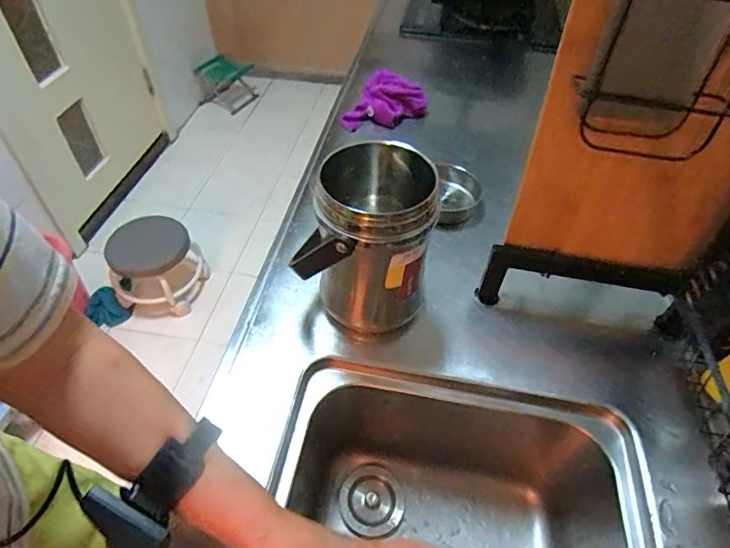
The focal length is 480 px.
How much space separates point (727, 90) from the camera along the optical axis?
45.8cm

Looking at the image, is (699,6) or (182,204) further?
(182,204)

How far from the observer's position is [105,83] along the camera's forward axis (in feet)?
6.744

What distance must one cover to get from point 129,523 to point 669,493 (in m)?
0.521

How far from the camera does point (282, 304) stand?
64.1 cm

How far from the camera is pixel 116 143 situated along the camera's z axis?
2.104 metres

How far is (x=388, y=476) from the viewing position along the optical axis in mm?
682

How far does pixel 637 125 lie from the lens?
0.465m

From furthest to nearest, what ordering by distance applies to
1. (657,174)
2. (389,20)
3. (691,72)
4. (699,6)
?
(389,20) > (657,174) > (691,72) > (699,6)

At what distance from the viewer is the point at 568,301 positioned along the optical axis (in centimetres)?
67.2

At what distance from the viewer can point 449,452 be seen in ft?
2.291

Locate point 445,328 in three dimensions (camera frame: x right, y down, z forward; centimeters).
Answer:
(10.5, 7.1, 61.9)

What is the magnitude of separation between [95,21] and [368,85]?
64.94 inches

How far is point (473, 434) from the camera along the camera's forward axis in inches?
27.27

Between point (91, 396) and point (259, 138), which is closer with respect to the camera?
point (91, 396)

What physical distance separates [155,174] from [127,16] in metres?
0.711

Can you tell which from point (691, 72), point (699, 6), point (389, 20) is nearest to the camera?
point (699, 6)

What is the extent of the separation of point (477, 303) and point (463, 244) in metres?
0.115

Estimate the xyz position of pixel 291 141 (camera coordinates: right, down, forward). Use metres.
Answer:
(-0.400, -0.720, 2.580)

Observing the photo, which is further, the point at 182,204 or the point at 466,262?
the point at 182,204

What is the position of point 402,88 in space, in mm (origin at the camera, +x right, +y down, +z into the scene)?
(75, -369, 946)

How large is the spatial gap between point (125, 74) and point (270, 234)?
0.981 m

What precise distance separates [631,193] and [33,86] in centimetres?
214.1
